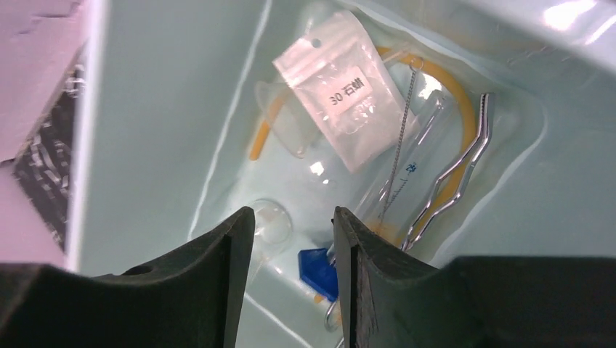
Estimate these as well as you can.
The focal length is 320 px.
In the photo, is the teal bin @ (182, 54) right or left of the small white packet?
left
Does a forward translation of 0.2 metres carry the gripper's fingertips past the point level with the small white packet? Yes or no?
Yes
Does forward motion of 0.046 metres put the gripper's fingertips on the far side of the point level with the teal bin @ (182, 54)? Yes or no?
No
